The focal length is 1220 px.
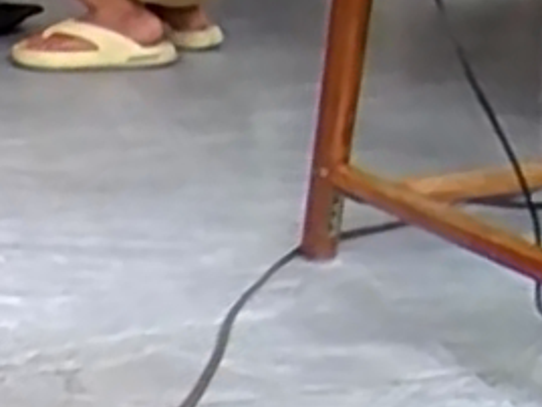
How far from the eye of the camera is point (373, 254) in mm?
1231

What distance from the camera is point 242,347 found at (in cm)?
103.1

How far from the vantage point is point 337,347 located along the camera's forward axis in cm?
104.2

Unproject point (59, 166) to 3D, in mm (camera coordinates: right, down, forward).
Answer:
(-270, -48, 1548)

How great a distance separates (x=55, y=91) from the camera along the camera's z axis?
183.0 cm

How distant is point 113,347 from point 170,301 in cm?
10.8

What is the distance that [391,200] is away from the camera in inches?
43.49

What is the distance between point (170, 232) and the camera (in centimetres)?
129.6

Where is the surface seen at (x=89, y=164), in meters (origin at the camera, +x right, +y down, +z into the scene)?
(-0.234, -0.051, 1.571)

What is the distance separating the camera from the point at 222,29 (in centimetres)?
221.4

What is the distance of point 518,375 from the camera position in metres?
1.01

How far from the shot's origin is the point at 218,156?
1556mm

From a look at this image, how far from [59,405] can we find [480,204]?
1.499ft

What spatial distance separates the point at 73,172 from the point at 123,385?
63.6cm

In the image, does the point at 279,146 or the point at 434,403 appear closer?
the point at 434,403

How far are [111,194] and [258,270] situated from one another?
35.2 centimetres

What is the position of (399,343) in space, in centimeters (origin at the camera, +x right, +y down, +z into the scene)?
(10.7, 11.7, 103.9)

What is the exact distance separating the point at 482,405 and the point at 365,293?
23.4 cm

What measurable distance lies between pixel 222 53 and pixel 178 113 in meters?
0.44
